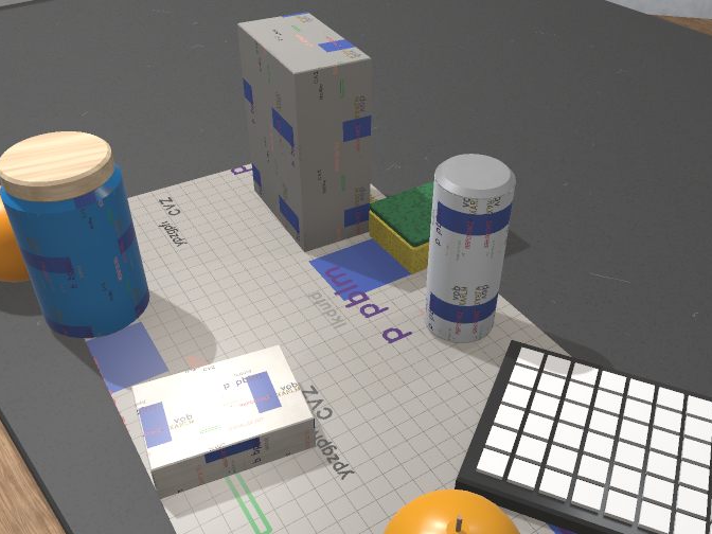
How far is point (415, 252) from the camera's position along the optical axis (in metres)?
0.584

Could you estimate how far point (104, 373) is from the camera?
0.515 meters

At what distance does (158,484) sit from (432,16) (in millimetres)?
857

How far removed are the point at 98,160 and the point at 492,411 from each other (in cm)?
30.1

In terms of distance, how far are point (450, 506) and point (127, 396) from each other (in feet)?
0.819

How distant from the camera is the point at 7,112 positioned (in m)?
0.827

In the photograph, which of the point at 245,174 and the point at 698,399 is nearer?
the point at 698,399

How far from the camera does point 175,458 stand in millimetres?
424

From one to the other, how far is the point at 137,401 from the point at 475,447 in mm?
210

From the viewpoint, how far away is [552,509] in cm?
41.0

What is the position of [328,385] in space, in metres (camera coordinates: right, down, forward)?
(-0.018, 0.081, 0.505)

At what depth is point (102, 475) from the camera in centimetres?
45.2

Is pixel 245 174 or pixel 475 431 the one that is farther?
pixel 245 174

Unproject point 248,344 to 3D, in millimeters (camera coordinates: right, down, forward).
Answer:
(-78, 57, 536)

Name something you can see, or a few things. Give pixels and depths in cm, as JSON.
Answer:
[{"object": "jar", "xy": [74, 232], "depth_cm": 48.0}, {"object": "can", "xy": [467, 246], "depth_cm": 47.6}, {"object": "box", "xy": [221, 420], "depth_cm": 44.5}]

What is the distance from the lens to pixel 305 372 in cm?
51.4

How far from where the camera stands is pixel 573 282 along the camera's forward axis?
59.5 centimetres
